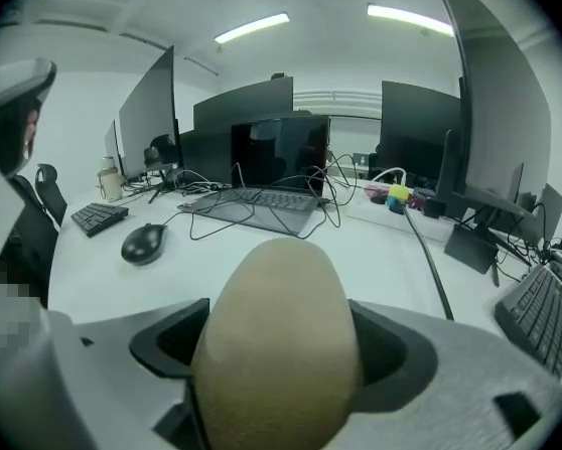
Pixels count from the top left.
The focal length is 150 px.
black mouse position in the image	(143,243)
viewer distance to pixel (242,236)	23.4 cm.
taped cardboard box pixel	No taped cardboard box in this image.
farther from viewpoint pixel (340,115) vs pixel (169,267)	Pixel (340,115).
